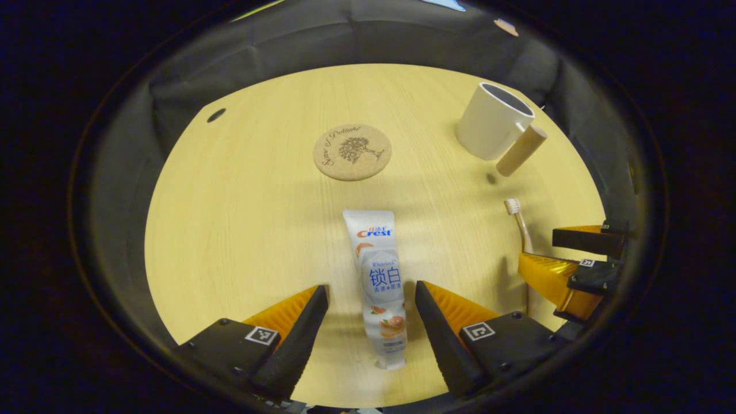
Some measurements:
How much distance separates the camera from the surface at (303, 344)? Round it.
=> It's 0.08 metres away.
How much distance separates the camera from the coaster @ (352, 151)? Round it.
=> It's 0.19 metres away.
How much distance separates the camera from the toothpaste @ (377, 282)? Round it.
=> It's 0.13 metres away.
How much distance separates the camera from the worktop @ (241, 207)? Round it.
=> It's 0.17 metres away.
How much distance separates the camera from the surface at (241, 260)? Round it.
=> It's 0.15 metres away.
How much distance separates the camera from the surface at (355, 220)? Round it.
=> It's 0.15 metres away.
